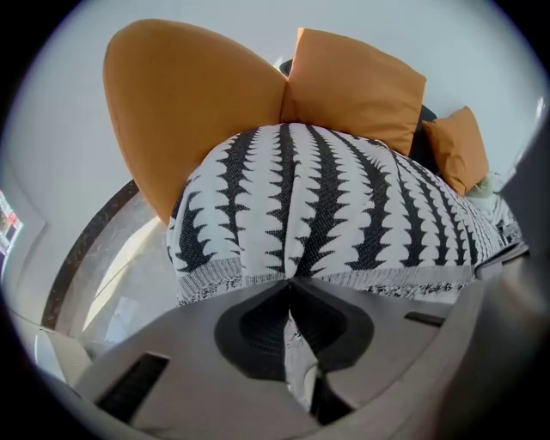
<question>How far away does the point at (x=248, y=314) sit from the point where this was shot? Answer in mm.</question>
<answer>61 mm</answer>
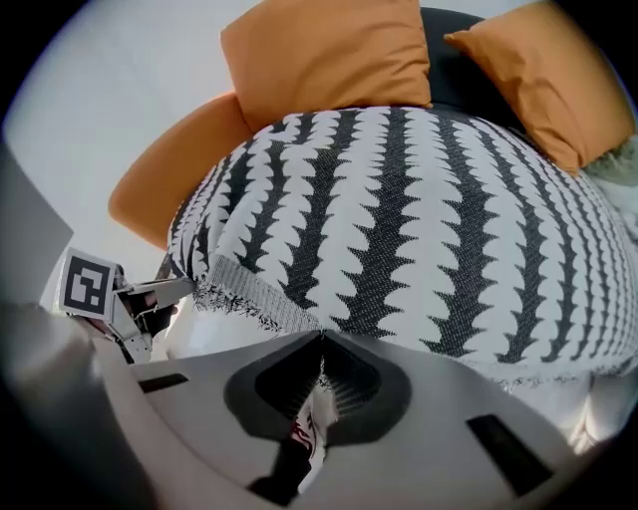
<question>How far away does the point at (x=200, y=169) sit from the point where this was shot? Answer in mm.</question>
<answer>290 mm</answer>
